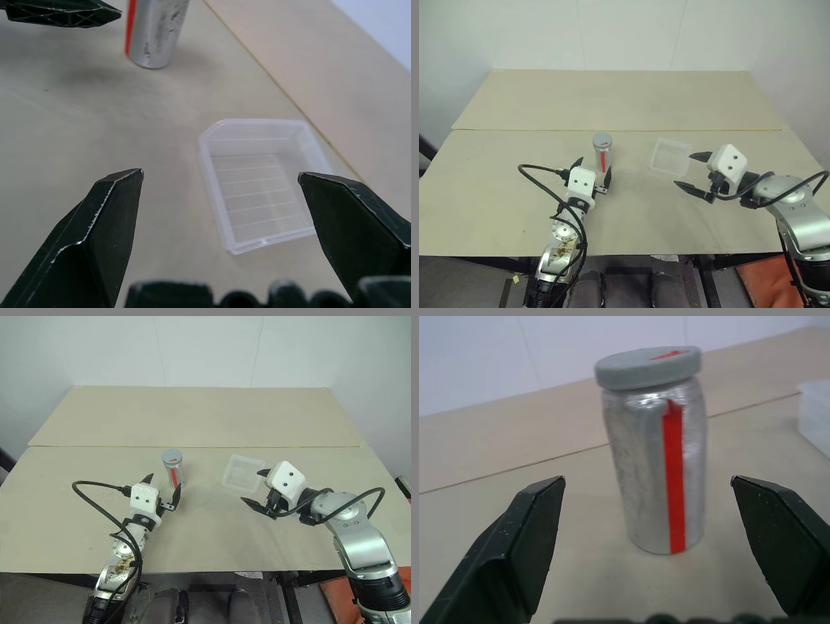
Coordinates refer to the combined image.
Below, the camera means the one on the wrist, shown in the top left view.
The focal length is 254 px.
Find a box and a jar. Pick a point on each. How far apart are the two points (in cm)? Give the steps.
Box: pixel (260, 183), depth ≈ 23.7 cm
Jar: pixel (156, 29), depth ≈ 23.1 cm
Difference across the image ≈ 17.2 cm
Depth difference = 23.7 - 23.1 = 0.6 cm
Straight-line distance = √(difference across the image² + depth difference²) = √(17.2² + 0.6²) = 17.2 cm
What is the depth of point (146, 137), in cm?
22.0
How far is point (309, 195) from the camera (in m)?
0.10
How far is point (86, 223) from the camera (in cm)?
6.1
